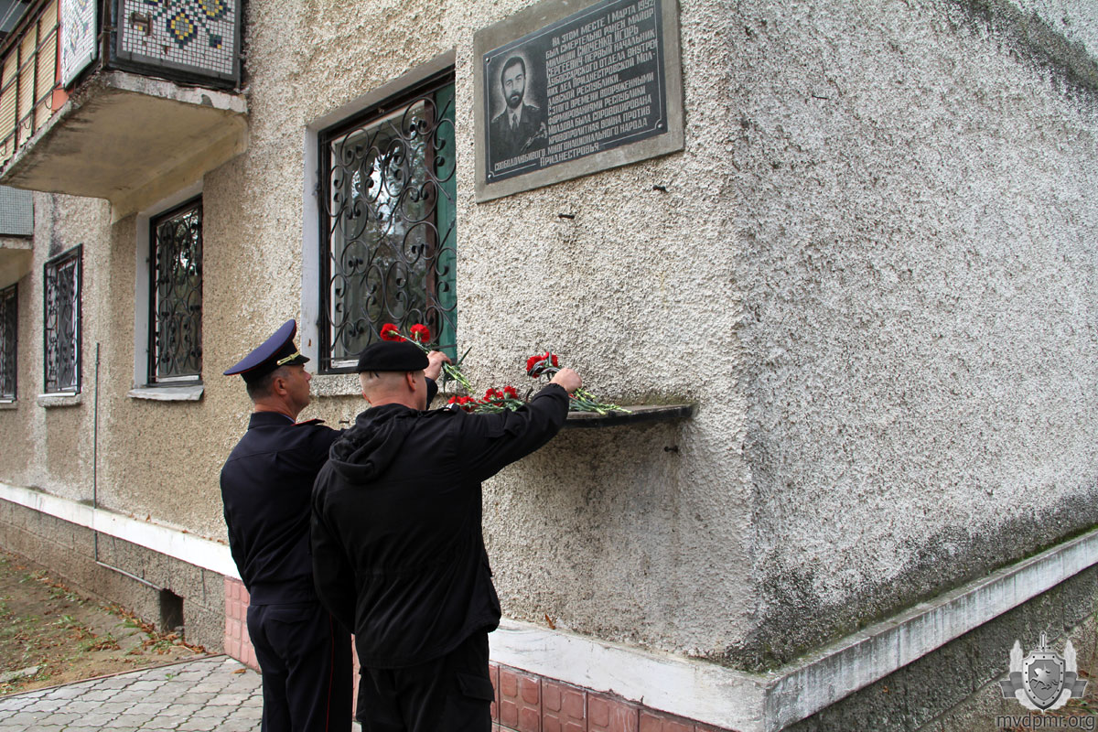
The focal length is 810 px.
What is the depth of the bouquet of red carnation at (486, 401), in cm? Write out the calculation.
Opposite edges: (447, 406), (518, 395)
Actual span ≈ 24.3 cm
Span in the image = √((518 - 447)² + (406 - 395)²) = 72 px
Distance from the camera = focal length · actual span / span in the image = 810 · 24.3 / 72 = 273.4 cm
